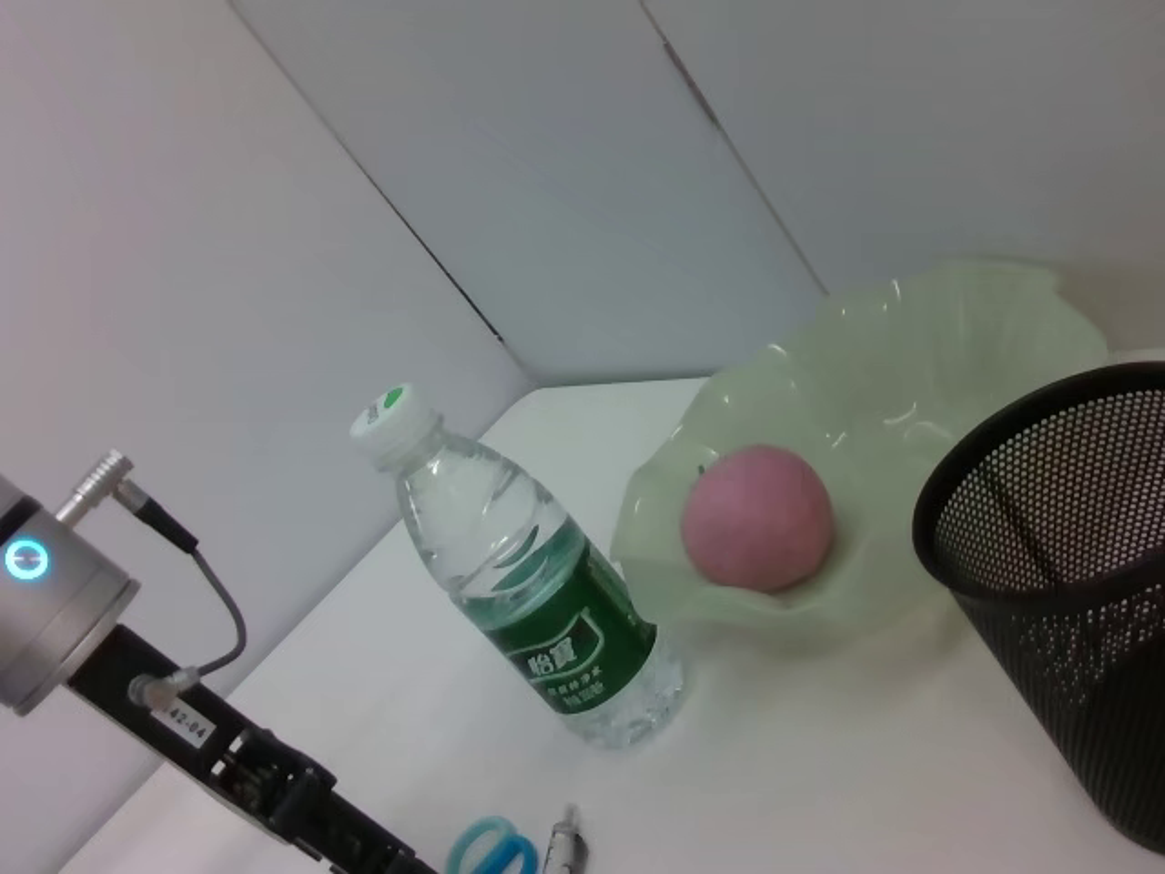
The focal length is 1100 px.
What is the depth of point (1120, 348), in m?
0.476
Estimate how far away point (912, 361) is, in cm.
52.3
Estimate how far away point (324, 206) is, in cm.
85.7
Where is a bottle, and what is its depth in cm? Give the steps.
Position in the image: (499, 545)
Endpoints: (374, 404), (659, 725)
Size in the image = √((659 - 374)² + (725 - 404)²) = 429 px
Physical size ≈ 18.1 cm
Depth = focal length · physical size / size in the image = 1100 · 18.1 / 429 = 46.4 cm
